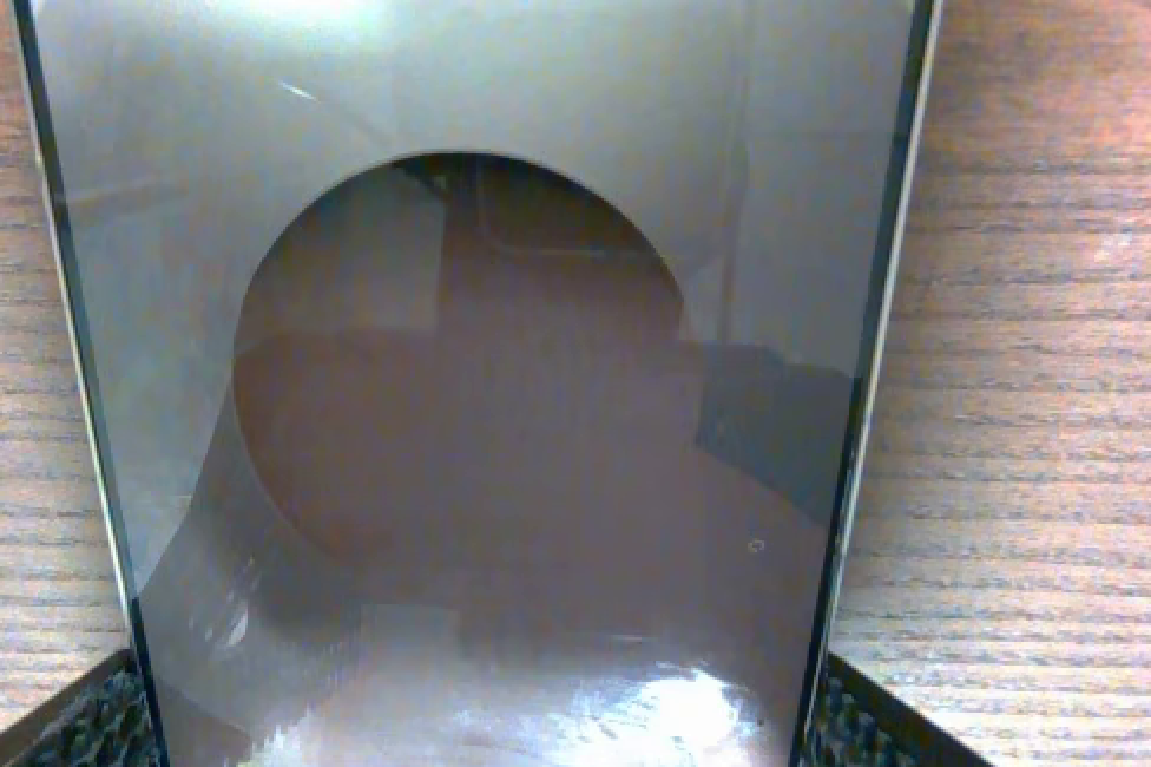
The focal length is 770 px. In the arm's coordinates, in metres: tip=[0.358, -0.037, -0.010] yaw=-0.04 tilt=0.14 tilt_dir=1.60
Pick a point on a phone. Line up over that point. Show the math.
Phone: at (477, 237)
Where the gripper would land: (488, 696)
Error right in the image ≈ 0.000 m
Error up in the image ≈ 0.056 m
Image right, in the arm's axes = (cos(yaw), sin(yaw)) = (cos(-0.04), sin(-0.04)) = (0.999, -0.040)
Image up, in the arm's axes = (-sin(yaw), cos(yaw)) = (0.040, 0.999)
Move = error right × image right + error up × image up = 0.000 × (0.999, -0.040) + 0.056 × (0.040, 0.999) = (0.002, 0.056) m
Goal = tip + move = (0.358, -0.037) + (0.002, 0.056) = (0.360, 0.019) m
Distance to move = √(0.002² + 0.056²) = 0.056 m
Lined up to begin with (within 0.02 m)? 0.056 ≥ 0.02, so no
